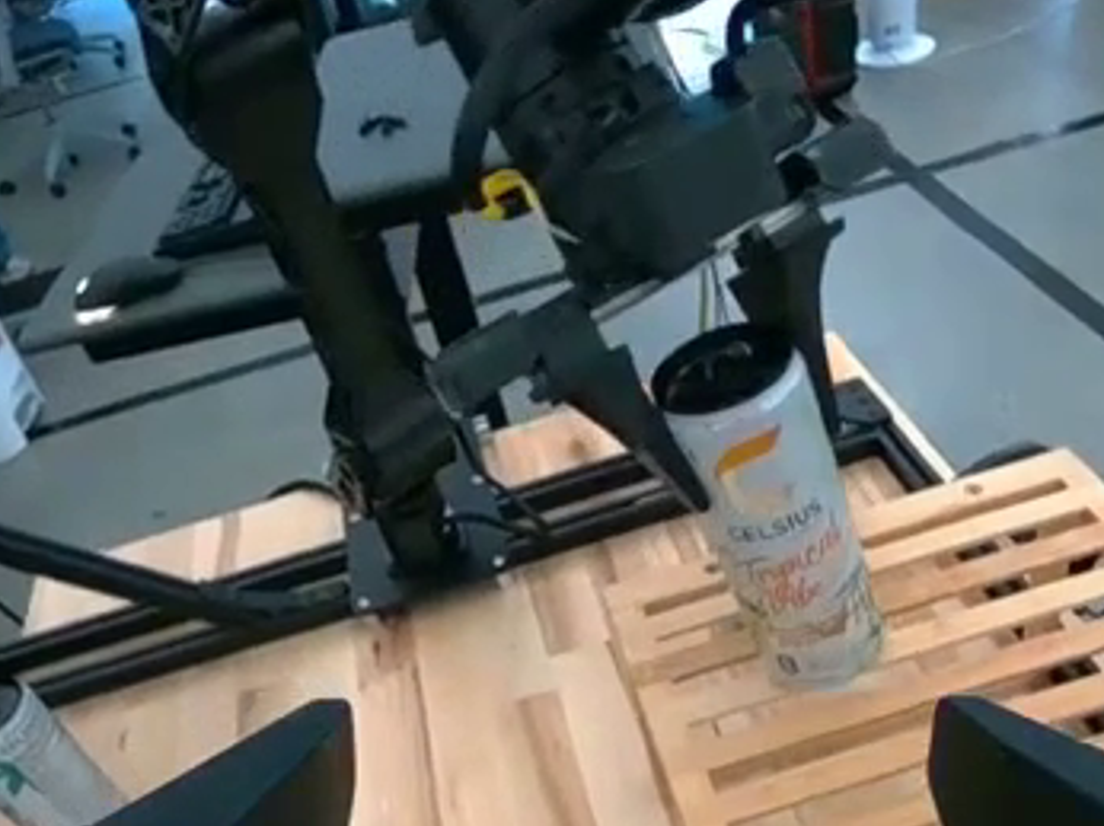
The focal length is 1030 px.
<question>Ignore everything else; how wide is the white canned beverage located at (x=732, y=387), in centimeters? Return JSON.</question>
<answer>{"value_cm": 5.4}</answer>
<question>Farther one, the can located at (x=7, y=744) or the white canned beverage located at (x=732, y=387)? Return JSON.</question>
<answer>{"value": "can"}</answer>
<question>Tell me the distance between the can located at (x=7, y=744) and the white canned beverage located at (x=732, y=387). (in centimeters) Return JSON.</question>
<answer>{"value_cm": 45.4}</answer>
